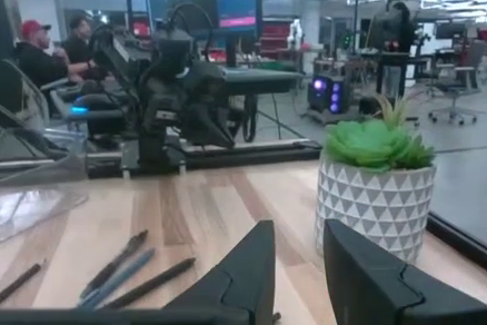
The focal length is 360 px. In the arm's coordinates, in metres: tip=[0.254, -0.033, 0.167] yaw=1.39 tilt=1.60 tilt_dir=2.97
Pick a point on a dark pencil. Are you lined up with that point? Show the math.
Dark pencil: at (0, 297)
Where the gripper would land if lowered straight down: below the image
Error right in the image ≈ -0.271 m
Error up in the image ≈ 0.204 m
Image right, in the arm's axes = (cos(yaw), sin(yaw)) = (cos(1.39), sin(1.39)) = (0.180, 0.984)
Image up, in the arm's axes = (-sin(yaw), cos(yaw)) = (-0.984, 0.180)
Move = error right × image right + error up × image up = -0.271 × (0.180, 0.984) + 0.204 × (-0.984, 0.180) = (-0.250, -0.230) m
Target = tip + move = (0.254, -0.033) + (-0.250, -0.230) = (0.004, -0.263) m
Length of the move = √((-0.250)² + (-0.230)²) = 0.340 m
Lined up (within 0.02 m)? 0.340 ≥ 0.02, so no
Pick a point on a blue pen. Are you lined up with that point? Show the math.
Blue pen: at (99, 295)
Where the gripper would land if lowered straight down: below the image
Error right in the image ≈ -0.170 m
Error up in the image ≈ 0.205 m
Image right, in the arm's axes = (cos(yaw), sin(yaw)) = (cos(1.39), sin(1.39)) = (0.180, 0.984)
Image up, in the arm's axes = (-sin(yaw), cos(yaw)) = (-0.984, 0.180)
Move = error right × image right + error up × image up = -0.170 × (0.180, 0.984) + 0.205 × (-0.984, 0.180) = (-0.232, -0.130) m
Target = tip + move = (0.254, -0.033) + (-0.232, -0.130) = (0.022, -0.163) m
Length of the move = √((-0.232)² + (-0.130)²) = 0.266 m
Lined up (within 0.02 m)? 0.266 ≥ 0.02, so no
